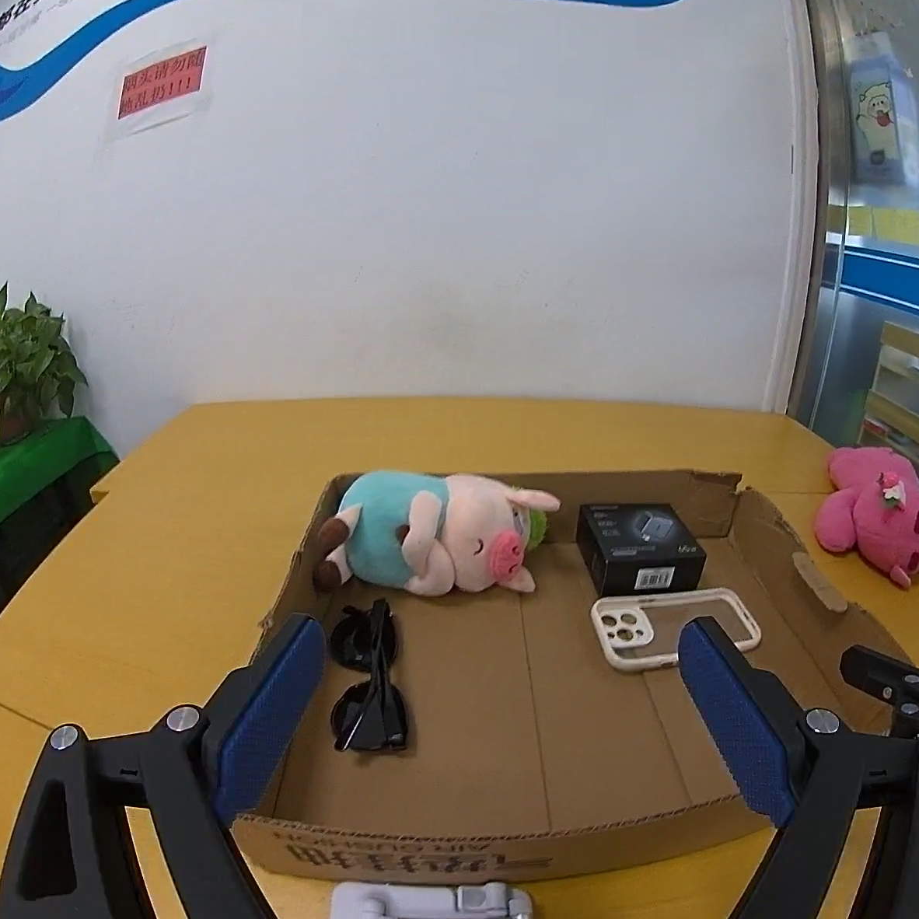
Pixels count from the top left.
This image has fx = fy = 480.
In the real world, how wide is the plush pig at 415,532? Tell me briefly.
Around 9.9 cm across.
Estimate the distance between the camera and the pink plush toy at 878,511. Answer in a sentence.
Its depth is about 44.4 cm.
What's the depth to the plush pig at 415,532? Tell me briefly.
Approximately 36.8 cm.
